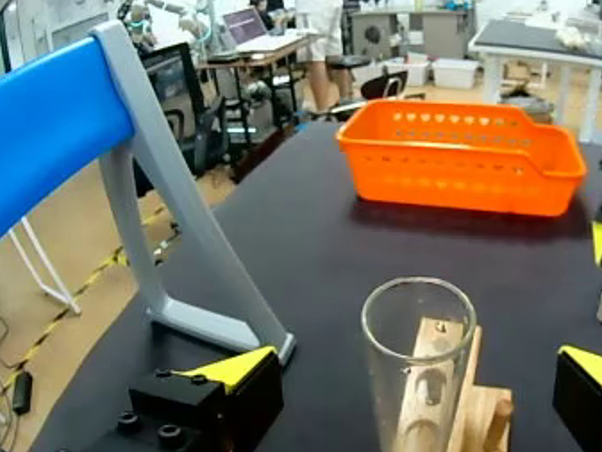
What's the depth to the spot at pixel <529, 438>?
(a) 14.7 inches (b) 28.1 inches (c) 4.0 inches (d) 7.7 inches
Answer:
(d)
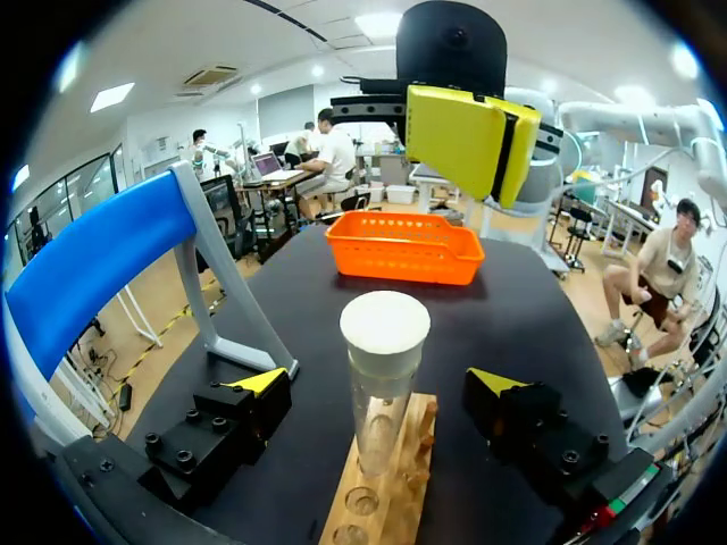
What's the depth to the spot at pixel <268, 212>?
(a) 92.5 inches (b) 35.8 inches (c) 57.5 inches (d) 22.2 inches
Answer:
(a)
